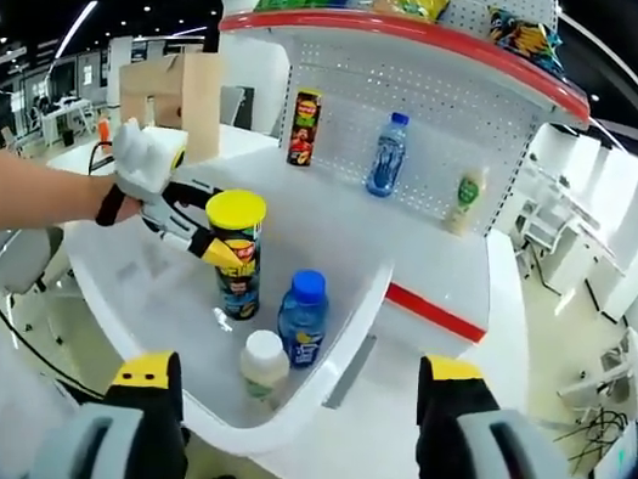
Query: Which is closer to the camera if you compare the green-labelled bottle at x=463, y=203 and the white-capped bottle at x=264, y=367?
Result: The nearer one is the white-capped bottle.
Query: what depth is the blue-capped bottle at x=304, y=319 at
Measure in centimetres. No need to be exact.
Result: It's roughly 30 cm from the lens.
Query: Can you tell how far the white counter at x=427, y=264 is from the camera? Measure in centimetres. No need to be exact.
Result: Its depth is about 44 cm.
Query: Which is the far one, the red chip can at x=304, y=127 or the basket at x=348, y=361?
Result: The red chip can lies farther out.
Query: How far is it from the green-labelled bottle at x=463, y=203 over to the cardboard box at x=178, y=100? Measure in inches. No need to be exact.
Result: I get 40 in.
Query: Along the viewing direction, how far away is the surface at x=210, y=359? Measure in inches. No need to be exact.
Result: 15 in from the camera.
